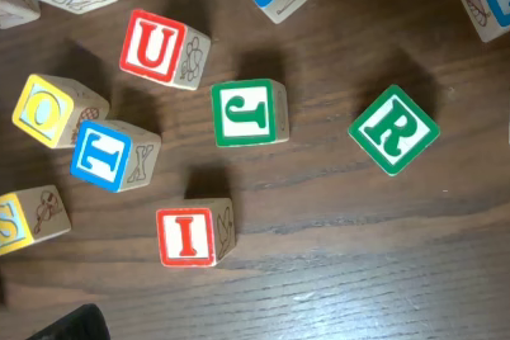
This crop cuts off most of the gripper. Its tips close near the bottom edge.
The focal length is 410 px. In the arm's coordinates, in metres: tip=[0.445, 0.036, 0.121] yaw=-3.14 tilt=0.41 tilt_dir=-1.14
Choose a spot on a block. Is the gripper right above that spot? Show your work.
Block: pixel (197, 223)
Going straight down, the gripper lands at: (345, 228)
Gap right in the image ≈ -0.071 m
Gap up in the image ≈ 0.005 m
Image right, in the arm's axes = (cos(yaw), sin(yaw)) = (cos(-3.14), sin(-3.14)) = (-1.000, -0.002)
Image up, in the arm's axes = (-sin(yaw), cos(yaw)) = (0.002, -1.000)
Move = gap right × image right + gap up × image up = -0.071 × (-1.000, -0.002) + 0.005 × (0.002, -1.000) = (0.071, -0.005) m
Goal = tip + move = (0.445, 0.036) + (0.071, -0.005) = (0.516, 0.031) m
Length of the move = √(0.071² + (-0.005)²) = 0.071 m
Lined up (within 0.02 m)? 0.071 ≥ 0.02, so no
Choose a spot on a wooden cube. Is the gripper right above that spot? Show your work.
Wooden cube: pixel (22, 217)
Going straight down, the gripper lands at: (345, 228)
Gap right in the image ≈ -0.173 m
Gap up in the image ≈ 0.004 m
Image right, in the arm's axes = (cos(yaw), sin(yaw)) = (cos(-3.14), sin(-3.14)) = (-1.000, -0.002)
Image up, in the arm's axes = (-sin(yaw), cos(yaw)) = (0.002, -1.000)
Move = gap right × image right + gap up × image up = -0.173 × (-1.000, -0.002) + 0.004 × (0.002, -1.000) = (0.173, -0.004) m
Goal = tip + move = (0.445, 0.036) + (0.173, -0.004) = (0.618, 0.032) m
Length of the move = √(0.173² + (-0.004)²) = 0.173 m
Lined up (within 0.02 m)? 0.173 ≥ 0.02, so no
